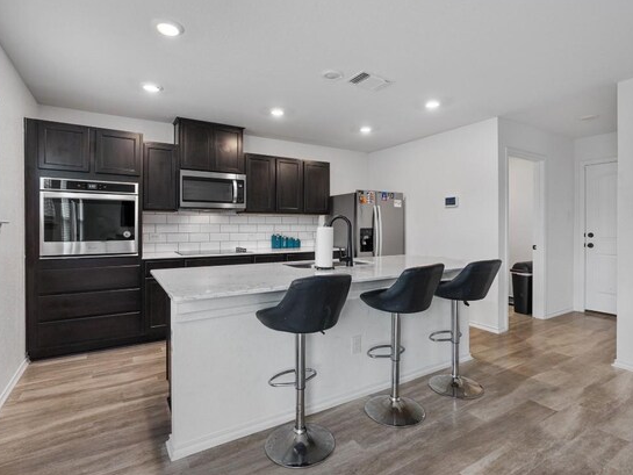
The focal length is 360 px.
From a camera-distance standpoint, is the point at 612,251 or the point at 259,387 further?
the point at 612,251

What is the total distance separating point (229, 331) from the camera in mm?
2035

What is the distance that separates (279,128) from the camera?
4.42 metres

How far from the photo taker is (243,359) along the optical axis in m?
2.08

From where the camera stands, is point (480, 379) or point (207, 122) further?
point (207, 122)

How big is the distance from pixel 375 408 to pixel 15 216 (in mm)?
3062

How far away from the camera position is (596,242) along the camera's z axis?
4.68m

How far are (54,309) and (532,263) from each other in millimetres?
5443

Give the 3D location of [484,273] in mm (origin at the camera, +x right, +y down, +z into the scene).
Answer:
(1186, 253, 2488)

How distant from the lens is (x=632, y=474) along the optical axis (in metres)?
1.74

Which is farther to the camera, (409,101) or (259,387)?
(409,101)

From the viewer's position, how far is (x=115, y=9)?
2015 millimetres

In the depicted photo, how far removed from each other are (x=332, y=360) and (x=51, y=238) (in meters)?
2.72

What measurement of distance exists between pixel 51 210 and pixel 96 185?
1.39ft

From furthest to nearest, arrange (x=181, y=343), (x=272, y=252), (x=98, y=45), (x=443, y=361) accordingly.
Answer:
(x=272, y=252), (x=443, y=361), (x=98, y=45), (x=181, y=343)

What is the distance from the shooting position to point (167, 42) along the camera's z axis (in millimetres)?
2364

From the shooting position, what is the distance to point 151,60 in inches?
103

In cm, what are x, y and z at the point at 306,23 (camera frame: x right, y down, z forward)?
(-6, -130, 214)

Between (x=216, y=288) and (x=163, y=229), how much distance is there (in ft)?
9.39

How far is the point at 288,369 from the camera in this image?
2209 mm

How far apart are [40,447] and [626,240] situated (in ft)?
14.4

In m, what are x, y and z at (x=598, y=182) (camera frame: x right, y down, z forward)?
(3.76, -0.73, 4.66)

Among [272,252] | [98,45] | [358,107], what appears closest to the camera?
[98,45]
